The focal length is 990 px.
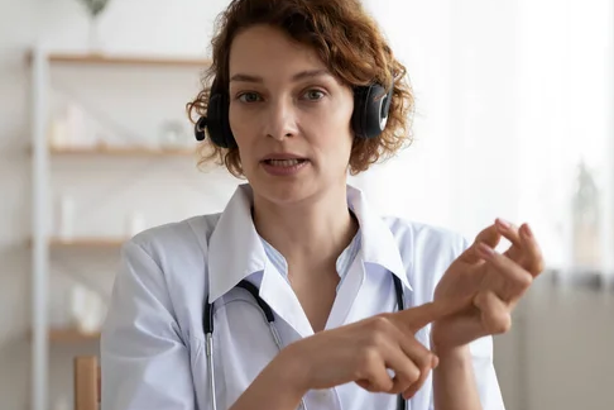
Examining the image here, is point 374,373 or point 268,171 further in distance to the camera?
point 268,171

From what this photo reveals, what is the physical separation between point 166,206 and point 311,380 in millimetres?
3788

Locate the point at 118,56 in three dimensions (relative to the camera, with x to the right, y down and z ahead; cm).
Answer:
(-92, -72, 483)

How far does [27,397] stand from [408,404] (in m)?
3.66

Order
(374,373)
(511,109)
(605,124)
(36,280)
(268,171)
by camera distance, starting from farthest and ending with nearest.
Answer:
(36,280)
(511,109)
(605,124)
(268,171)
(374,373)

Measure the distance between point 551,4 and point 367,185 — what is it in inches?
64.3

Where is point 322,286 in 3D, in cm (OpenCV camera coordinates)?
(3, 13, 161)

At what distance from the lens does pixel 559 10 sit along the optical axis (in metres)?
3.29

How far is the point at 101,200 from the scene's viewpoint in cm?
488

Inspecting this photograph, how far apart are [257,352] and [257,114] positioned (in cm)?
36

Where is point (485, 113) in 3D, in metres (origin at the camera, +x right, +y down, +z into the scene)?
(0.67, -0.35, 3.74)

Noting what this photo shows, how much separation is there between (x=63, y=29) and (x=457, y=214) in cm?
217

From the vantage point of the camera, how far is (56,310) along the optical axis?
190 inches

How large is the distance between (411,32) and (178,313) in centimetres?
334

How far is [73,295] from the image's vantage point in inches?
183

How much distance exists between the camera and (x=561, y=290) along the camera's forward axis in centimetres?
326

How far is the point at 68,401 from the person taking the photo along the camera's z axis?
4.76 meters

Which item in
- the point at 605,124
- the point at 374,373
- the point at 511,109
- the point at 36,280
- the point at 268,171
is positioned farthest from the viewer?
the point at 36,280

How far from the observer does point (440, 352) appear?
1.35 meters

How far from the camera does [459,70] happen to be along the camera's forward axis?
4.04m

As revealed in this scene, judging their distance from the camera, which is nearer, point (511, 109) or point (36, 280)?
point (511, 109)

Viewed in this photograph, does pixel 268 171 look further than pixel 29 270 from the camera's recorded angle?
No

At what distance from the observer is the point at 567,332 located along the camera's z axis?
3.25 metres
